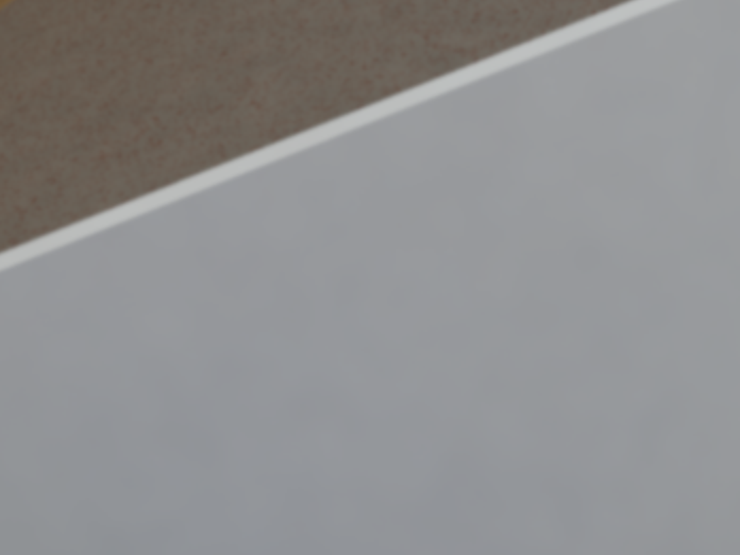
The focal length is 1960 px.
How far from the camera would you say the spot at pixel (181, 128) is?

Looks like 287.6 cm.

How far from the camera would you say the spot at pixel (449, 494) is?

Looks like 39.4 cm.

How far from the camera would you say the spot at pixel (673, 545) is?

Looks like 40.8 cm.

How far from the camera would you say the spot at pixel (721, 405) is?

Looks like 39.2 cm.

How far from the camera would you say the spot at pixel (581, 315) is?

Looks like 37.6 cm.

How far from the camera would you say the spot at pixel (634, 109) is?

Looks like 35.5 cm.

